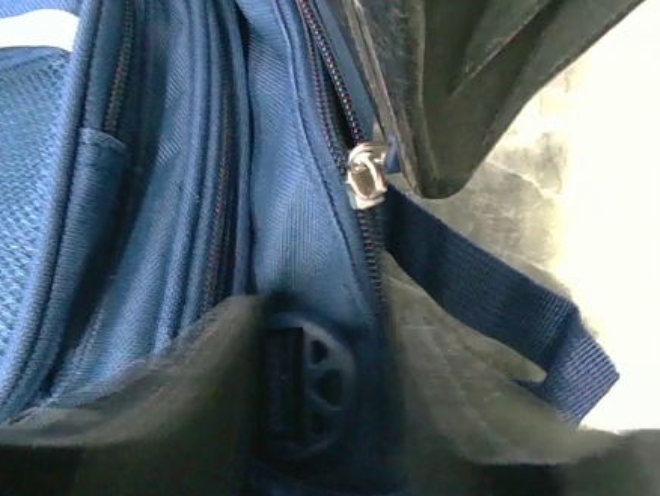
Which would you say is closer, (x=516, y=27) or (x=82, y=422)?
(x=82, y=422)

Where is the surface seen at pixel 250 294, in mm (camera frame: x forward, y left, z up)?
(147, 19, -11)

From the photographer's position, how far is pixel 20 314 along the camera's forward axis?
5.05 inches

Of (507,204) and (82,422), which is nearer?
(82,422)

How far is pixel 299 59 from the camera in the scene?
14.9 cm

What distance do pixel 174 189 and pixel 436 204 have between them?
0.111 metres

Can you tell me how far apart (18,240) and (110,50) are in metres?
0.049

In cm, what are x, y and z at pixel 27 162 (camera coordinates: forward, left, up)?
(13.5, 6.9, 2.0)

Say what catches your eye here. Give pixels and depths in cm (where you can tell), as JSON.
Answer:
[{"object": "navy webbing strap", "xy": [532, 323], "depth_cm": 19.8}, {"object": "black plastic ring", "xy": [309, 388]}]

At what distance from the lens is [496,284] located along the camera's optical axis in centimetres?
20.3

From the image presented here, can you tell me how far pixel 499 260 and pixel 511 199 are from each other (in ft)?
0.073

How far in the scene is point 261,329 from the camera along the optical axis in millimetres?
140

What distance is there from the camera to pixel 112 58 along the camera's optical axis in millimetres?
140

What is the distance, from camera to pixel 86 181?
0.133 m

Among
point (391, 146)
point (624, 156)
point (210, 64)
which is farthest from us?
point (624, 156)

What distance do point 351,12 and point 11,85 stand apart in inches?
3.50

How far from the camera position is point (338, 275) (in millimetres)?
143

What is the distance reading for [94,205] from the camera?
134 mm
